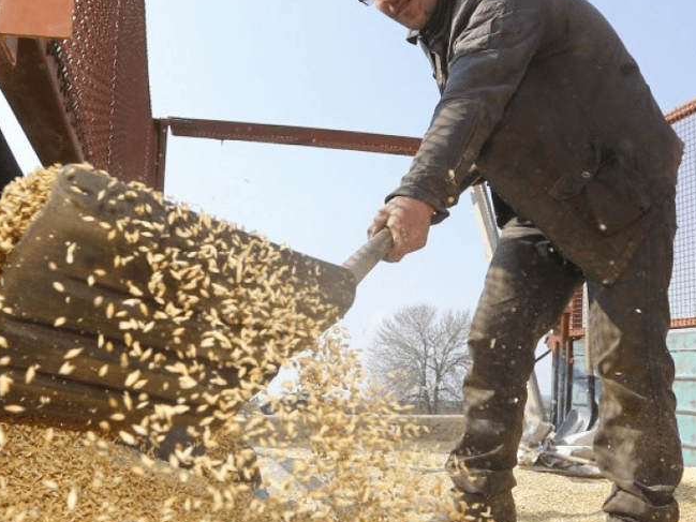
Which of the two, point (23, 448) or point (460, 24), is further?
point (460, 24)

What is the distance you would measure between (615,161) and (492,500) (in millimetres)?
1038

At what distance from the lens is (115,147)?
282cm

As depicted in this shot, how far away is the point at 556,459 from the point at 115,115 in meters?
2.65

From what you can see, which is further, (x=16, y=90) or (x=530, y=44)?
(x=530, y=44)

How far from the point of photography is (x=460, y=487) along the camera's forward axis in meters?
2.29

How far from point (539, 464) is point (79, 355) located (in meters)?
3.06

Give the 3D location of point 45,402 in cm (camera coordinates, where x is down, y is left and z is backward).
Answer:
(25, 54, -127)

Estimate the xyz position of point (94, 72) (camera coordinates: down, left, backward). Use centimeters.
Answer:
(-59, 79, -228)

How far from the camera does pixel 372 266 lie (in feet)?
5.38

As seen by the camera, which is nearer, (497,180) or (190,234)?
(190,234)

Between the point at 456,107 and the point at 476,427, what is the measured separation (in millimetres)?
970

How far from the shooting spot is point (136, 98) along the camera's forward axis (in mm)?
3426

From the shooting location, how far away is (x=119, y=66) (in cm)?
279

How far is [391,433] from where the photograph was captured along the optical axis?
1604 millimetres

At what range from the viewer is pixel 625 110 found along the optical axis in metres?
2.25

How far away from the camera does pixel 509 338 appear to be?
7.73ft

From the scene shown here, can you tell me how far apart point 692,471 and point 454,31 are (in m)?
2.37

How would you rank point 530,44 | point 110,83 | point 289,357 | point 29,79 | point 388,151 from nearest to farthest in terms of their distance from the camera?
point 289,357 < point 29,79 < point 530,44 < point 110,83 < point 388,151

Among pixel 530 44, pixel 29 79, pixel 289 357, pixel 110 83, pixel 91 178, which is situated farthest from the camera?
pixel 110 83

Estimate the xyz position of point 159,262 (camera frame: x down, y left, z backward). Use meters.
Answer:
(0.00, 0.33, -1.26)

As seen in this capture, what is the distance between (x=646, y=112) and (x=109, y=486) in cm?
182

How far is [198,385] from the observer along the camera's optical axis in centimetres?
134
